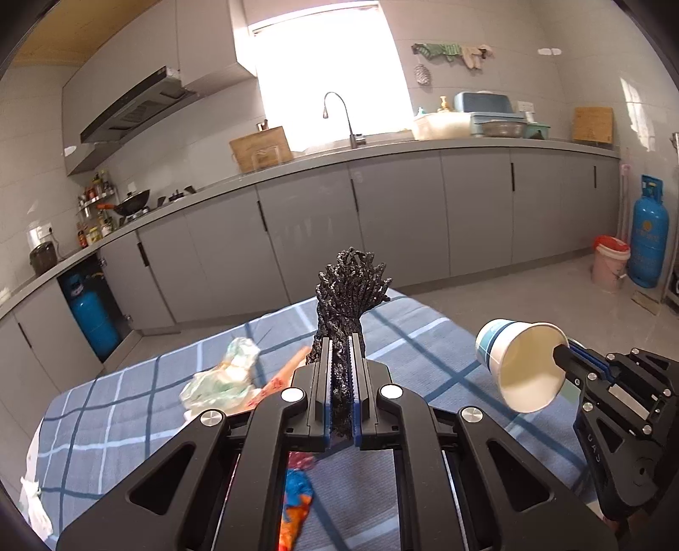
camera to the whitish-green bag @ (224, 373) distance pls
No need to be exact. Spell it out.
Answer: Twenty-seven centimetres
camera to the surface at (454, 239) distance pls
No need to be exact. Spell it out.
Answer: One hundred twenty centimetres
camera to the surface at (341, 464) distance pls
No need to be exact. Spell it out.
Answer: Twenty-two centimetres
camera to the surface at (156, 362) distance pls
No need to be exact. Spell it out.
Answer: Forty-two centimetres
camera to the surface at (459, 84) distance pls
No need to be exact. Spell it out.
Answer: One hundred twenty-eight centimetres
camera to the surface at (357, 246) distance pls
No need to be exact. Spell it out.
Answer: One hundred twenty-three centimetres
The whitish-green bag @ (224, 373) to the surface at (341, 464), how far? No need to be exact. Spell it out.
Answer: Sixteen centimetres
